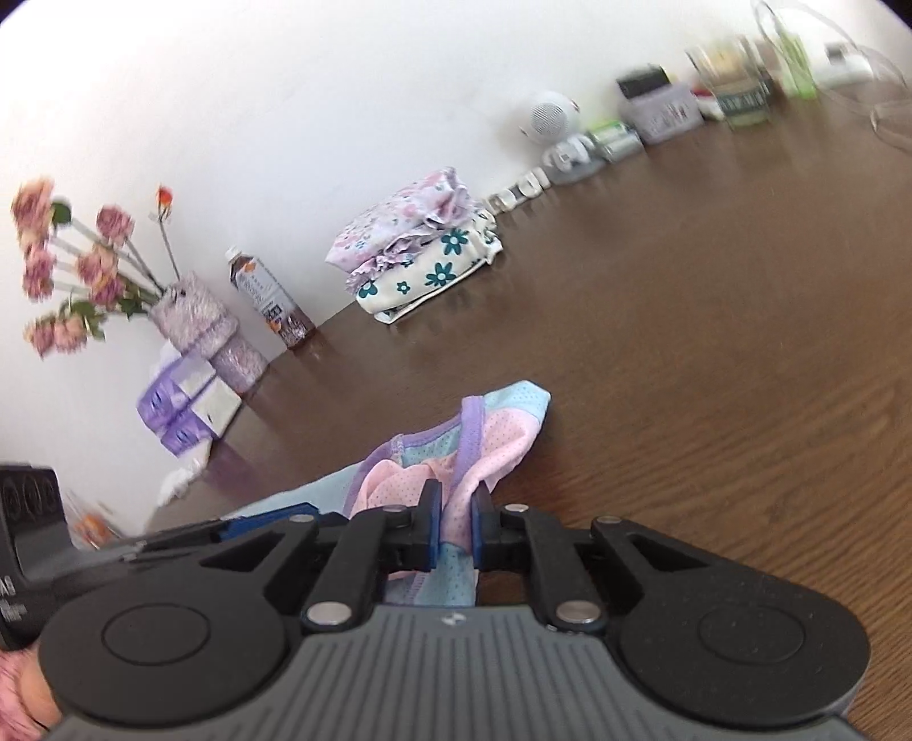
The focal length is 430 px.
For the garment at (473, 243) to get to the bottle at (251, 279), it must be dragged across the image to the left.
Distance to the camera of the garment at (473, 243), compared with the bottle: closer.
